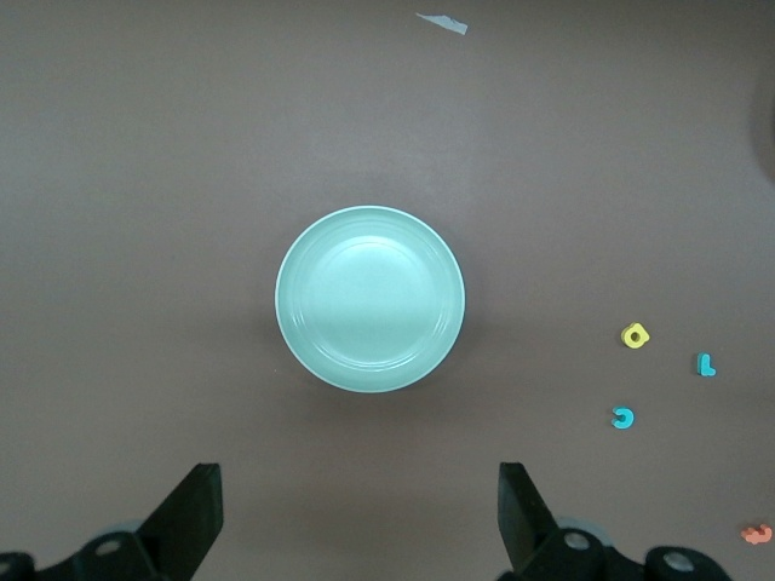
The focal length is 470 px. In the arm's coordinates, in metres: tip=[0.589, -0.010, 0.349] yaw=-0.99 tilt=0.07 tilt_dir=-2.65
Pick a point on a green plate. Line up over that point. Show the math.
Green plate: pixel (369, 293)
Where the gripper would land: (383, 303)
Gap right in the picture ≈ -0.014 m
Gap up in the picture ≈ 0.011 m
Picture right, in the arm's axes = (cos(yaw), sin(yaw)) = (cos(-0.99), sin(-0.99)) = (0.549, -0.836)
Picture up, in the arm's axes = (-sin(yaw), cos(yaw)) = (0.836, 0.549)
Move = gap right * picture right + gap up * picture up = -0.014 * (0.549, -0.836) + 0.011 * (0.836, 0.549) = (0.002, 0.018) m
Target = tip + move = (0.589, -0.010) + (0.002, 0.018) = (0.591, 0.008) m
Distance to move = sqrt(0.002^2 + 0.018^2) = 0.018 m
Lined up already (within 0.02 m)? 0.018 < 0.02, so yes
